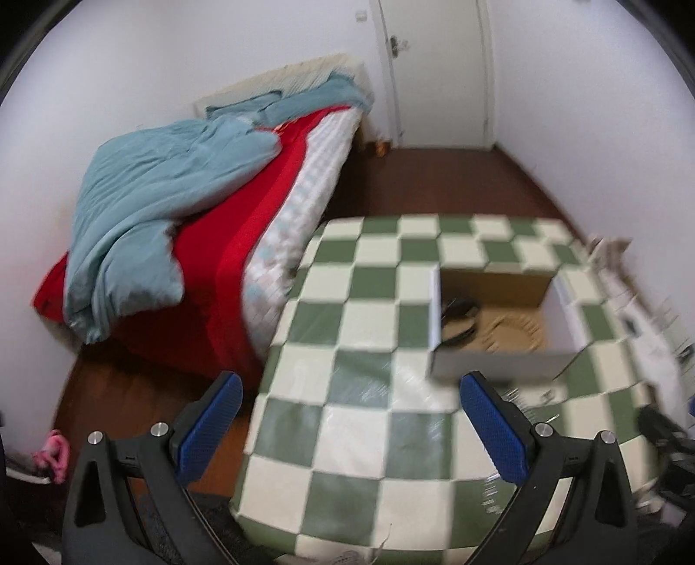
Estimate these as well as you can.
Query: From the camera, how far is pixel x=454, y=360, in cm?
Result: 25cm
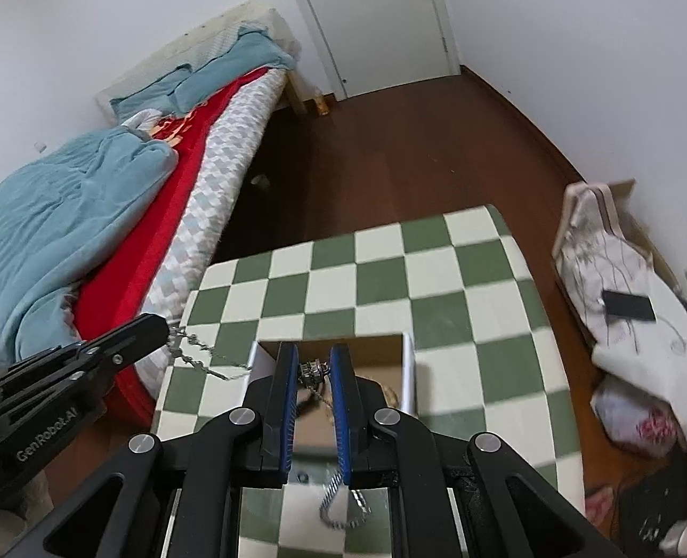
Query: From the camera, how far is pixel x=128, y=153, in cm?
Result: 80cm
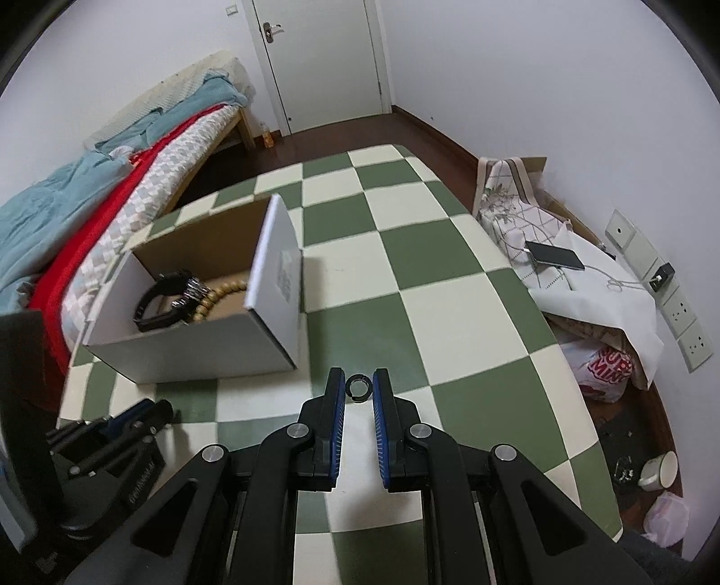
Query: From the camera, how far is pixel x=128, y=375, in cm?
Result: 18cm
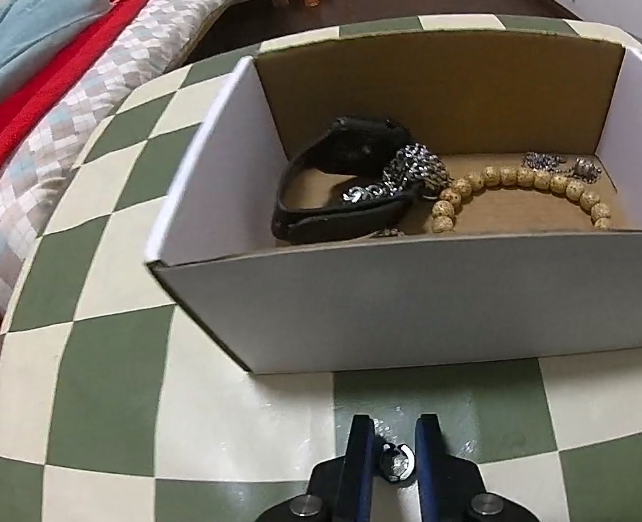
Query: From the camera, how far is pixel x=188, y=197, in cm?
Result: 12cm
